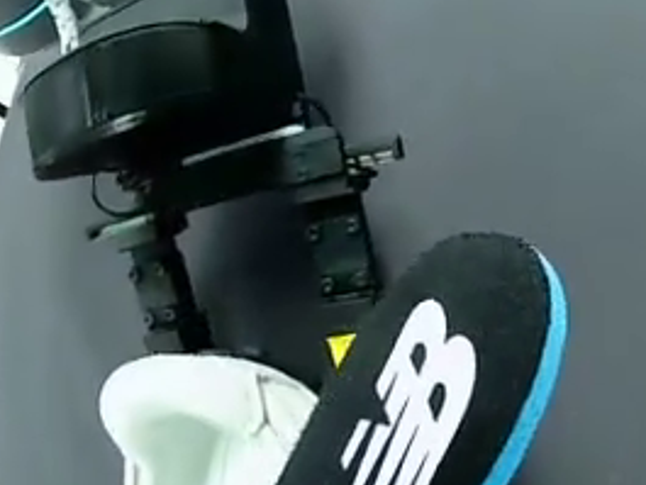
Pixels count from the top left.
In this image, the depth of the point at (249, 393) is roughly 15 centimeters.
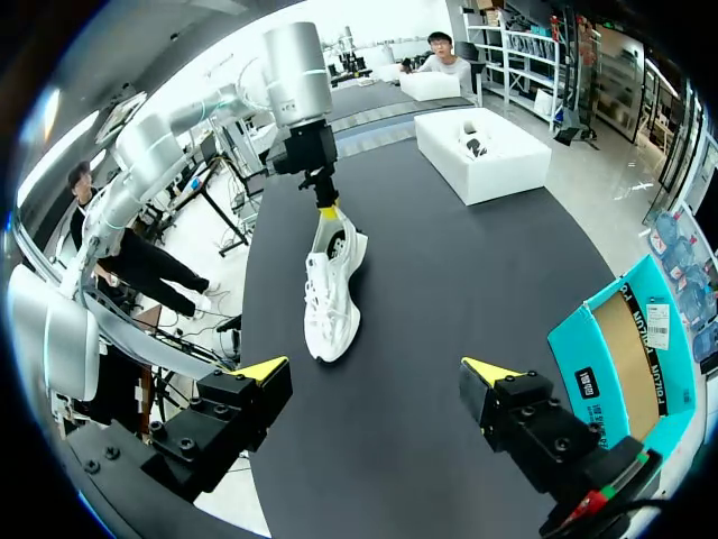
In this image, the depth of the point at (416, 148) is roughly 81 centimeters.
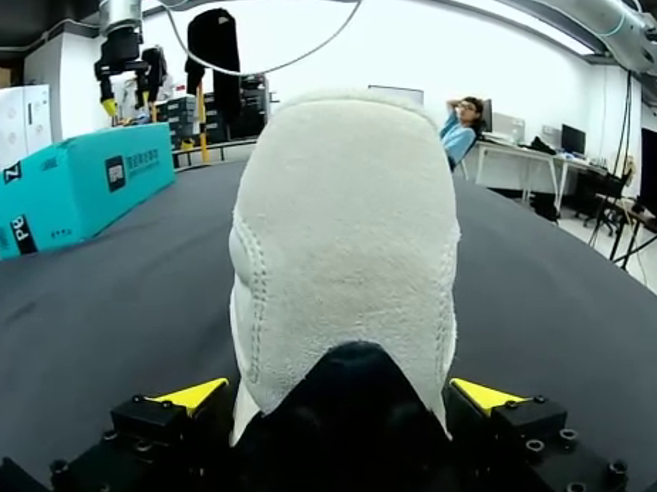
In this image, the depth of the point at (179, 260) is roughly 26 centimeters.
